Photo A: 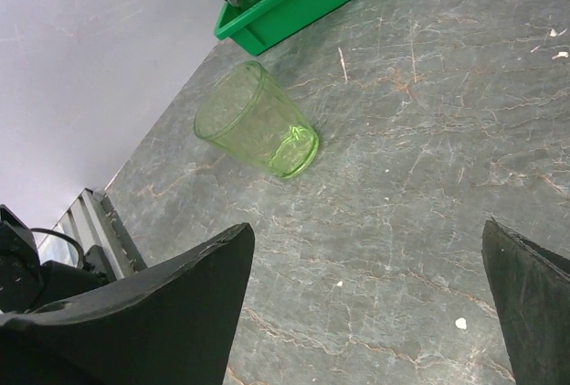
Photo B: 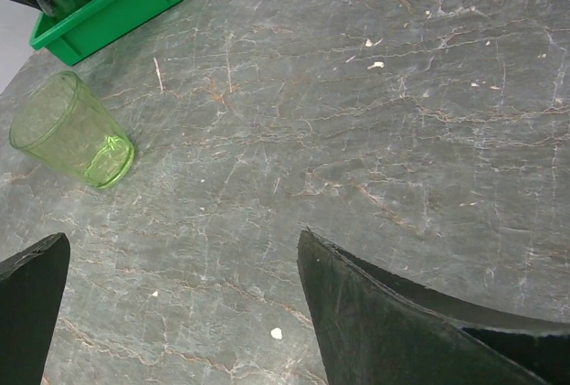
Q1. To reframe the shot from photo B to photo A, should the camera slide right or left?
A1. Left.

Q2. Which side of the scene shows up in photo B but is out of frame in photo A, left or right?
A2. Right.

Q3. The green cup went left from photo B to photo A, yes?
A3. No.

